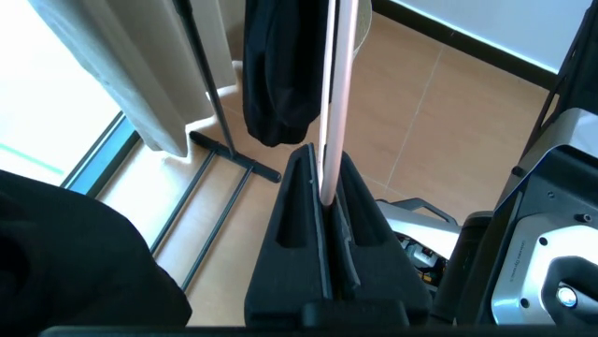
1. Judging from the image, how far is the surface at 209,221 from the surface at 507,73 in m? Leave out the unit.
1.533
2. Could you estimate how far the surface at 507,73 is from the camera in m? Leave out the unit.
1.476
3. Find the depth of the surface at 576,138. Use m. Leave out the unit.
0.320
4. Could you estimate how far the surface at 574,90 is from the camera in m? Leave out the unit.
0.354
